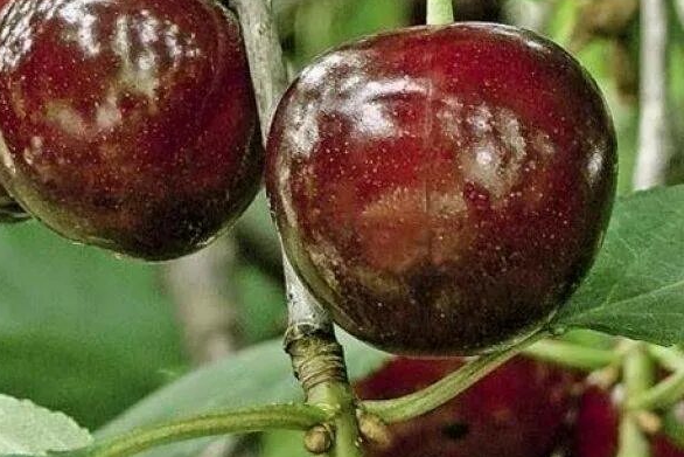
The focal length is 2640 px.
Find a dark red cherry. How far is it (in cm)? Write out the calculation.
Position in the image: (441, 185)
Edge pixels: (280, 220), (613, 143)
Span in pixels = sqrt((613 - 280)**2 + (220 - 143)**2) = 342 px
Physical span ~ 2.3 cm
Depth = focal length * physical span / span in pixels = 2640 * 2.3 / 342 = 17.8 cm
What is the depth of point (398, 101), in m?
0.174
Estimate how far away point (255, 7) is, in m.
0.184
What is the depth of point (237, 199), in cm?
18.9
